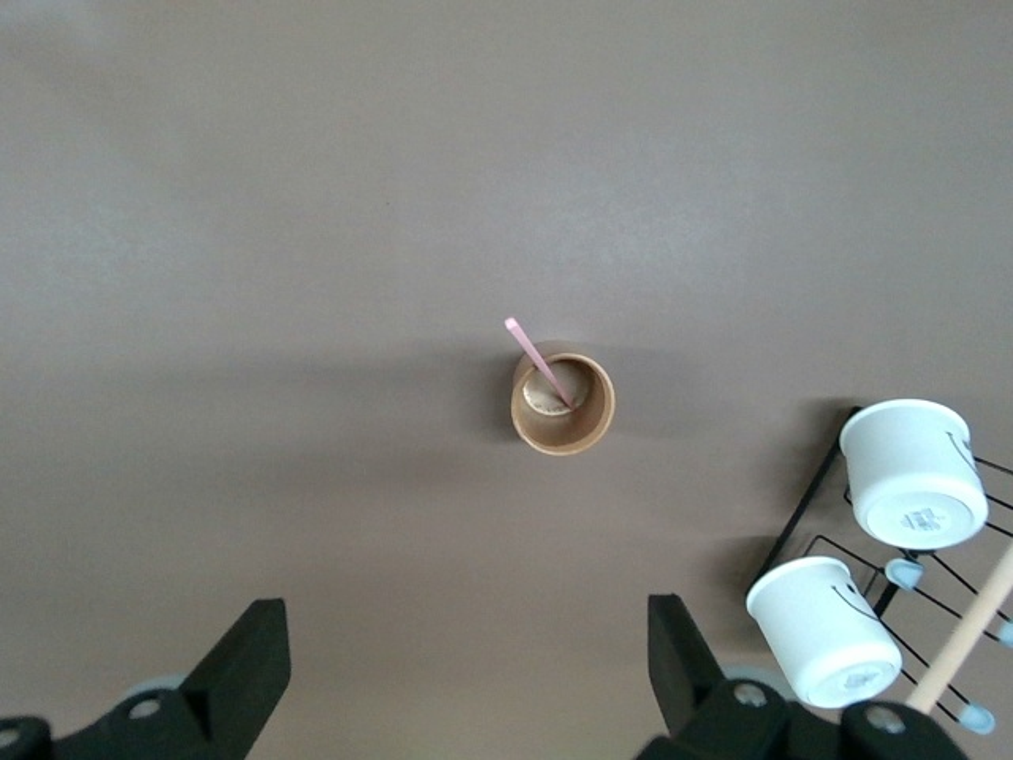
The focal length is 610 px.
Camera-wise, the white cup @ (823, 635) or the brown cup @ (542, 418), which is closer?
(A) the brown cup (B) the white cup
(B) the white cup
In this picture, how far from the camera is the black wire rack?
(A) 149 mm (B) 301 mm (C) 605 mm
(C) 605 mm
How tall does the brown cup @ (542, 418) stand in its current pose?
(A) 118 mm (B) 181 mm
(A) 118 mm
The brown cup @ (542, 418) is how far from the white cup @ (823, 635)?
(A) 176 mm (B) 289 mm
(B) 289 mm
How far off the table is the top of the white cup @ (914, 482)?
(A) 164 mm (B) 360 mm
(A) 164 mm
